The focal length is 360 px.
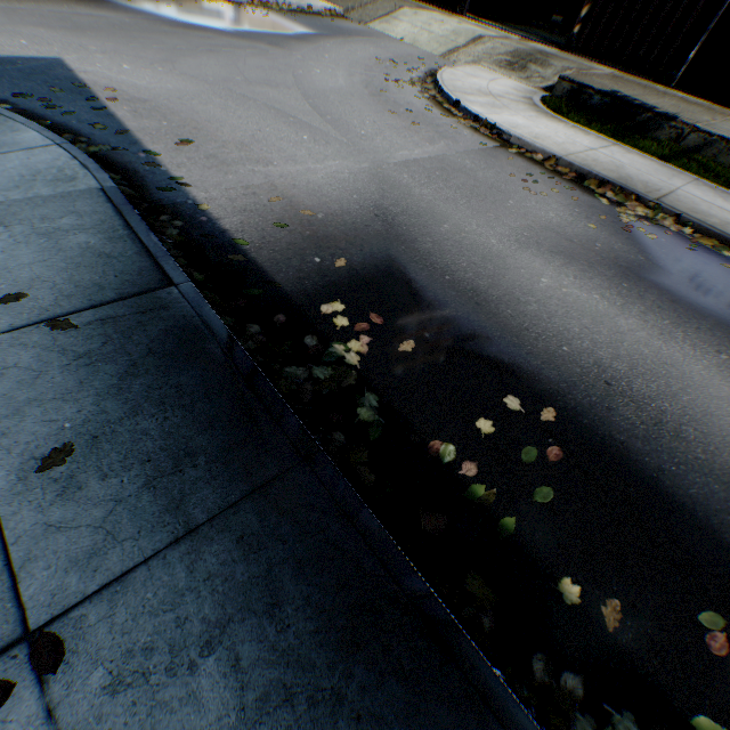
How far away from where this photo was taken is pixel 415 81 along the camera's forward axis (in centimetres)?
1018

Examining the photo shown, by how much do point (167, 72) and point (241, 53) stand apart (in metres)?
2.86

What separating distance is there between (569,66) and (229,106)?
41.9 feet

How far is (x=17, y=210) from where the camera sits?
3.24m

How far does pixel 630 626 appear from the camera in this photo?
2.10 metres

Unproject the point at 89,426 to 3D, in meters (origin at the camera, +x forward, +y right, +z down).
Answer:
(2.10, -1.59, 0.35)

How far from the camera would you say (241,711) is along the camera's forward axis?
4.80 ft

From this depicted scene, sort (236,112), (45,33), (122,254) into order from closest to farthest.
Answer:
1. (122,254)
2. (236,112)
3. (45,33)

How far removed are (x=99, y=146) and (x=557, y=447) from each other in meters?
6.21

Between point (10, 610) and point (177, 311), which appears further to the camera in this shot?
point (177, 311)

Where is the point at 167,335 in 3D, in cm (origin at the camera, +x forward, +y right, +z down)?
(262, -142, -21)

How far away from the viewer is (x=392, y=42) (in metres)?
13.7

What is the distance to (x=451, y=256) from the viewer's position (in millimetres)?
4422

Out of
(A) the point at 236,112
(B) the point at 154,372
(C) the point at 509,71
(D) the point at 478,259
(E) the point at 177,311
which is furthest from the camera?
(C) the point at 509,71

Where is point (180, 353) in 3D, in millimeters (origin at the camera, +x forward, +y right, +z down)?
(2549, -1286, -84)

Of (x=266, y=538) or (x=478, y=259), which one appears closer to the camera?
(x=266, y=538)

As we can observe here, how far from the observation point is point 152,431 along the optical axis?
7.04ft

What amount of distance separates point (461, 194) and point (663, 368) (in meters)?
3.67

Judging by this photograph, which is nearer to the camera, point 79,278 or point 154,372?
point 154,372

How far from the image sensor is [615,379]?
3479mm

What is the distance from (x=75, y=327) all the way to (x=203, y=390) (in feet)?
3.41

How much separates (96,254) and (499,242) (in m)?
4.48

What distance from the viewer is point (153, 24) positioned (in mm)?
9203
